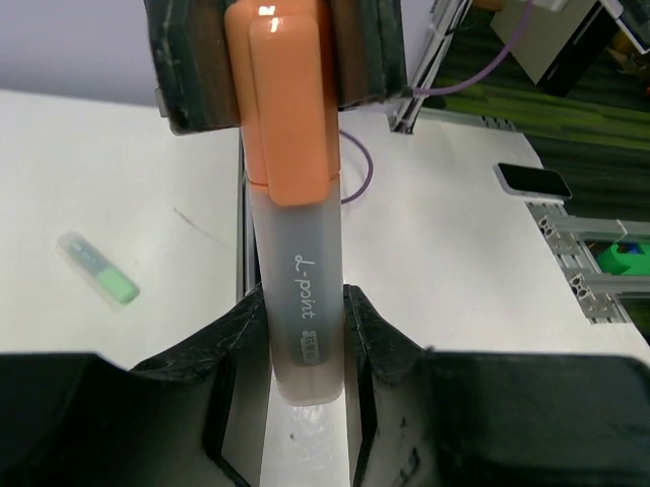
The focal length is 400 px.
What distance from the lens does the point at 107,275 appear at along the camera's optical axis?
44.8 centimetres

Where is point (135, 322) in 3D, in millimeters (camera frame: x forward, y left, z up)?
(436, 209, -83)

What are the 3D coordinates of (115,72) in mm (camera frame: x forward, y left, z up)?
(633, 337, 280)

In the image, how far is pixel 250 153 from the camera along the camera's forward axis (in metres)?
0.092

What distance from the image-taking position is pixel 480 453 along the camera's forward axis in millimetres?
29

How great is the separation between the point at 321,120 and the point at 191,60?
31 millimetres

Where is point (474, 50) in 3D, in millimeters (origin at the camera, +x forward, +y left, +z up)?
(2998, -1135, 1495)

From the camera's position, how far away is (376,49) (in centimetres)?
6.6

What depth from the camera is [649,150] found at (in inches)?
107.31

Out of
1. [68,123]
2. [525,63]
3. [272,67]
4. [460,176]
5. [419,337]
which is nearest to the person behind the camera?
[272,67]

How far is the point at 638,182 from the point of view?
2446mm

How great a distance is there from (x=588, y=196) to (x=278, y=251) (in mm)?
2601

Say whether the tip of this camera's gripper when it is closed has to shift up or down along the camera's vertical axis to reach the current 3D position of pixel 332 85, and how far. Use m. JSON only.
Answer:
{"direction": "up", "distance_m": 0.051}

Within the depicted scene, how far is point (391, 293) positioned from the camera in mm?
543

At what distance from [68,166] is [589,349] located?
775 millimetres

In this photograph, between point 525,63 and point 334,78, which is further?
point 525,63

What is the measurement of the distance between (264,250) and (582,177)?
2.718m

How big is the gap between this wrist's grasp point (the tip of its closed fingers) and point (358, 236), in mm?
443

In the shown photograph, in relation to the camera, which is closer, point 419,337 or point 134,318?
point 134,318

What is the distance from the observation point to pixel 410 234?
615 mm

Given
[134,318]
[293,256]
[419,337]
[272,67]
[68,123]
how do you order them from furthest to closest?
[68,123]
[419,337]
[134,318]
[293,256]
[272,67]

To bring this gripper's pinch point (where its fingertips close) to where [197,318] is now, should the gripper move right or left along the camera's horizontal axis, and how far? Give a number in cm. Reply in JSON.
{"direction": "left", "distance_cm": 14.0}

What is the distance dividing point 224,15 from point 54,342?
439mm

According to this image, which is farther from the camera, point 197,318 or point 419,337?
point 419,337

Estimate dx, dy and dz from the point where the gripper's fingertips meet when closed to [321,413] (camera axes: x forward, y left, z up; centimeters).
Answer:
(27.3, -0.2, -16.0)

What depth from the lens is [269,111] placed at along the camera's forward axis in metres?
0.084

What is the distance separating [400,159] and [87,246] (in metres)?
0.508
